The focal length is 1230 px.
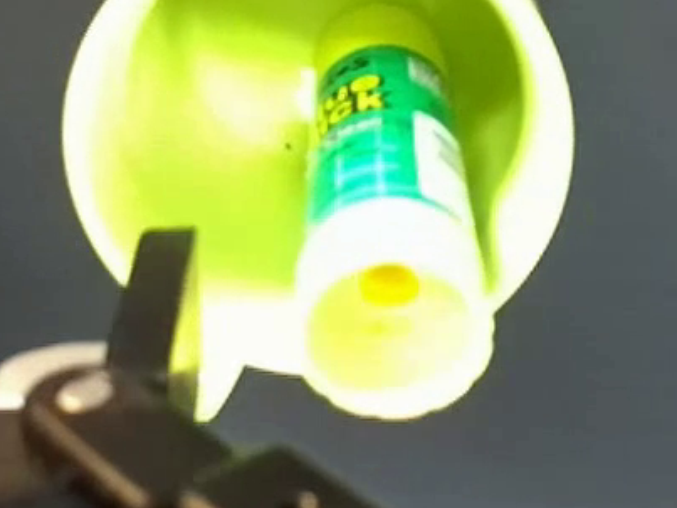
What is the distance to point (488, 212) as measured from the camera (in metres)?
0.22

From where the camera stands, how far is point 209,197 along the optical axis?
0.829ft

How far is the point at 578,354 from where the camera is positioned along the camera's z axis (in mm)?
332

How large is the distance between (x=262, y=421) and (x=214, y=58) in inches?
4.38

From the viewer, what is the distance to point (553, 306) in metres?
0.33

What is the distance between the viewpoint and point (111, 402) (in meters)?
0.12

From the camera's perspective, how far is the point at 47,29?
0.30 metres

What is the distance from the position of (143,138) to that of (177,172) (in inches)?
0.58

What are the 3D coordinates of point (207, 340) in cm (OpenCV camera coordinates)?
(-2.3, 1.5, 22.1)

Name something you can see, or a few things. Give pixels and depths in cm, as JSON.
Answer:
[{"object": "green glue stick", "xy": [388, 207], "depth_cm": 19.5}]

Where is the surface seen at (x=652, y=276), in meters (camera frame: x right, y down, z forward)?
(0.081, 0.005, 0.321)

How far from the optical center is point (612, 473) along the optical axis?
349 millimetres

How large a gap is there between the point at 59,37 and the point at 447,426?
5.80 inches

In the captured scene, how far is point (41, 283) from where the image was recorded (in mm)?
330

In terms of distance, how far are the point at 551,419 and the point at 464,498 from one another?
0.04 meters
